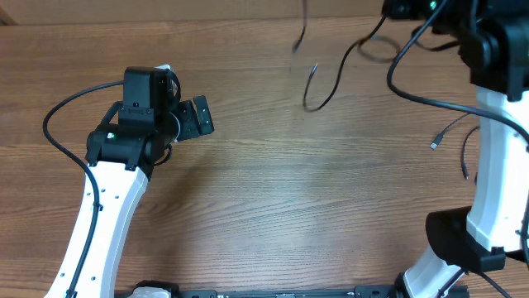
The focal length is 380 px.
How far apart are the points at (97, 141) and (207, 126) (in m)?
0.22
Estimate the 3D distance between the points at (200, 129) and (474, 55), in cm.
43.4
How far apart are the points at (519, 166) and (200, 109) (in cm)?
47.0
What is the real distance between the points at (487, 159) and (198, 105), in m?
0.45
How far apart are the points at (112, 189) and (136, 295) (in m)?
0.26
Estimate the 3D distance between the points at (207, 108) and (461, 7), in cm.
40.9
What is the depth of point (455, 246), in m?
0.46
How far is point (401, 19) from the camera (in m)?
0.48
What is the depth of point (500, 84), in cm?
34.8
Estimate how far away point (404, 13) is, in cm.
47.7
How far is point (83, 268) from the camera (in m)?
0.40
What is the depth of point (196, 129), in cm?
64.6
